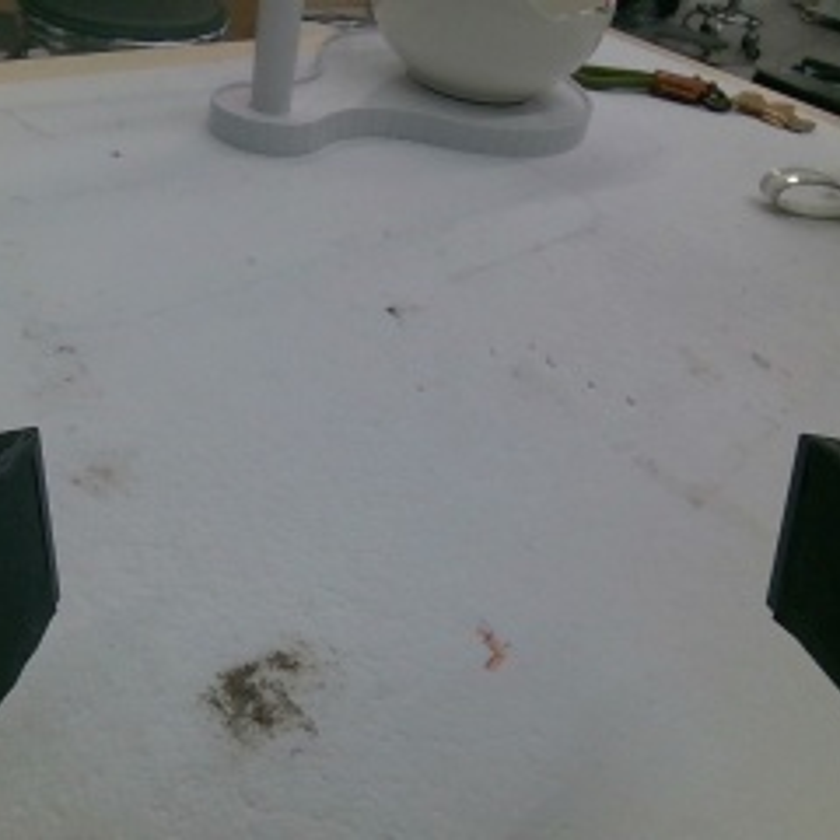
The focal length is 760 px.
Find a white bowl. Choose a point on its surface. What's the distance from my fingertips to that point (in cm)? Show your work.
Where the fingertips would meet: at (401, 470), depth ~ 11.4 cm
White bowl: at (488, 50), depth ~ 38.8 cm
Ahead = object depth - fingertip depth = 38.8 - 11.4 = 27.4 cm
Right of the fingertips ~ 6.8 cm
Down from the fingertips ~ -19.7 cm
Total distance = sqrt(ahead**2 + right**2 + down**2) = sqrt(27.4**2 + 6.8**2 + (-19.7)**2) = 34.4 cm
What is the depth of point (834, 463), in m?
0.086
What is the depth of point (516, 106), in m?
0.431
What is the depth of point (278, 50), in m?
0.344
